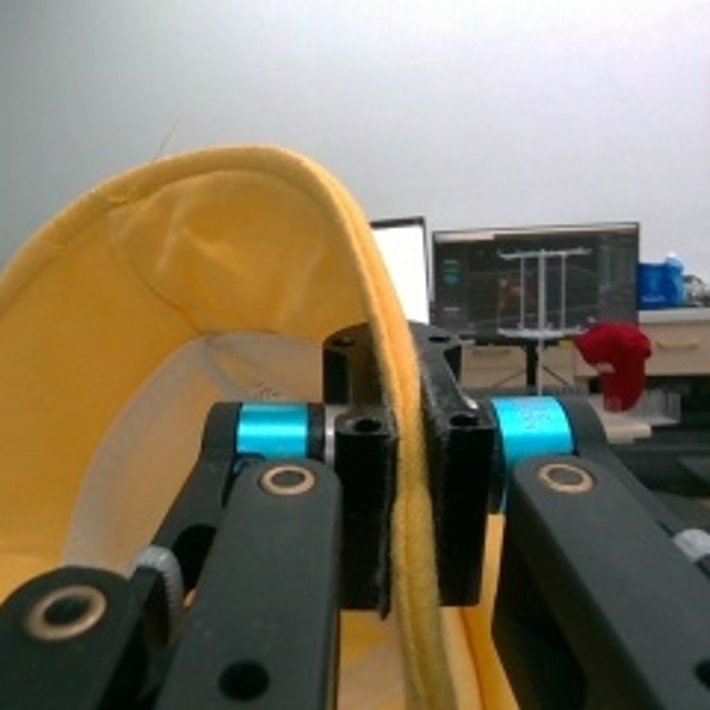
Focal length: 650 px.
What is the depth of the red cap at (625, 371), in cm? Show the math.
True size: about 17.8 cm
Opposite edges: (604, 324), (637, 397)
Size in pixels = sqrt((637 - 604)^2 + (397 - 324)^2) = 80 px
Depth = focal length * true size / size in pixels = 650 * 17.8 / 80 = 144.6 cm
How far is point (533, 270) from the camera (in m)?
1.725
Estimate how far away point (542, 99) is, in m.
2.741
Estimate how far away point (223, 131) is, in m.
3.102
